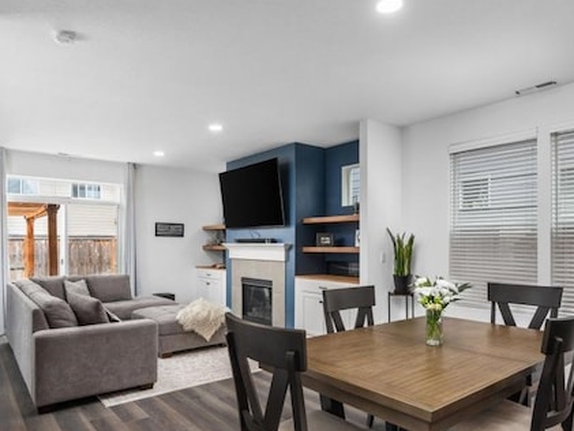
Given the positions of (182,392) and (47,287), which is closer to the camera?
(182,392)

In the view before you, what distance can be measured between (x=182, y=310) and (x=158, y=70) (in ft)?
8.98

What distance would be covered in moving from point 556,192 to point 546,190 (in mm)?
85

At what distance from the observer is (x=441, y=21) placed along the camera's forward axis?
2.61 metres

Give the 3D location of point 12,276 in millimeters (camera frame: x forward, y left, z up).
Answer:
(6103, 4059, -910)

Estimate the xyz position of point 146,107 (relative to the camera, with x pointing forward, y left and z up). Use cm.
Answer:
(418, 138, 105)

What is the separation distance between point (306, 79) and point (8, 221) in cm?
508

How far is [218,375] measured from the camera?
3.85 meters

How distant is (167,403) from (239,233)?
143 inches

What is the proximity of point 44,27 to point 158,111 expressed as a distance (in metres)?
1.65

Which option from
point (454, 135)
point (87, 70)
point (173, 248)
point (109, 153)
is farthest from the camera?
point (173, 248)

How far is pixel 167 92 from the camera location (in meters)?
3.78

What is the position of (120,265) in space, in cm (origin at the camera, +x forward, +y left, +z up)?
(681, 274, -83)

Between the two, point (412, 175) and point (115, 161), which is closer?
point (412, 175)

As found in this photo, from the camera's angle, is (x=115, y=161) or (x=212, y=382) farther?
(x=115, y=161)

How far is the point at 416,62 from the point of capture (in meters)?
3.18

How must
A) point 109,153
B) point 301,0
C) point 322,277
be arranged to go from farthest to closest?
point 109,153 > point 322,277 > point 301,0

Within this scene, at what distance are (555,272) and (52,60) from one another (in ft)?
14.2

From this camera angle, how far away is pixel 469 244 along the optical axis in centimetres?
419

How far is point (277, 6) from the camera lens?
2452 millimetres

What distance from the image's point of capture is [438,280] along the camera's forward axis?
2292 millimetres

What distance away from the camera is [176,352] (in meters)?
4.61

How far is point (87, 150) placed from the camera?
19.7ft
